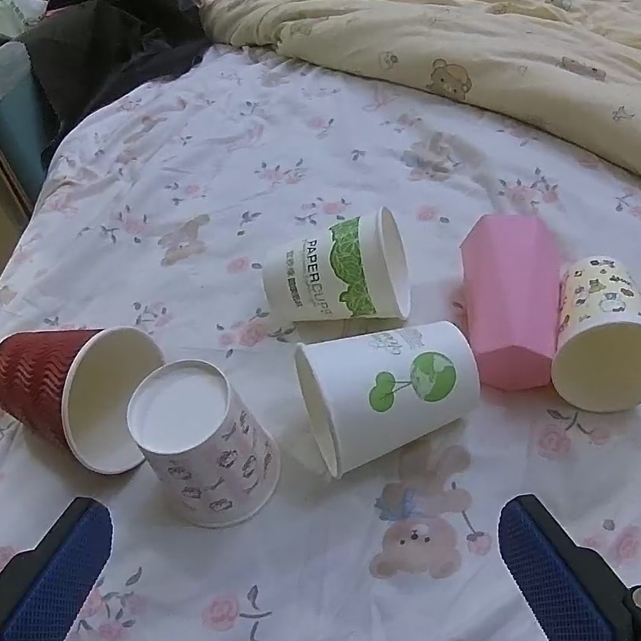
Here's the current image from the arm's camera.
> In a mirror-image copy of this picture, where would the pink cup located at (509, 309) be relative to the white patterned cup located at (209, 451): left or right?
left
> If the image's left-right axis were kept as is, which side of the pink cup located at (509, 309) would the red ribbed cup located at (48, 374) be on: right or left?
left
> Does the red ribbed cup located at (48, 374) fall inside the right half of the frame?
no
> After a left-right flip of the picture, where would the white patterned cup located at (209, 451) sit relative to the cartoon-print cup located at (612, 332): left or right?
right
